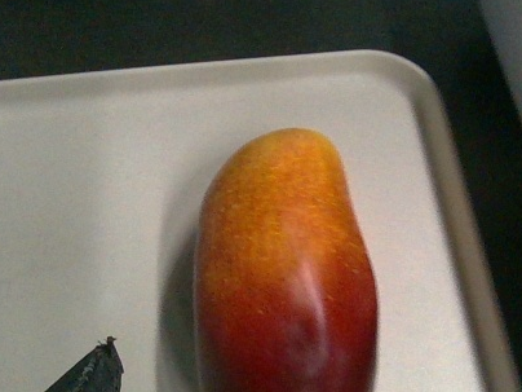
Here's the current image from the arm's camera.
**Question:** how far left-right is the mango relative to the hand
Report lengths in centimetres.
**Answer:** Left 0.8 cm

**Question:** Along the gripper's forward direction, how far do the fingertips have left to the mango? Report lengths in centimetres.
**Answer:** 4.0 cm

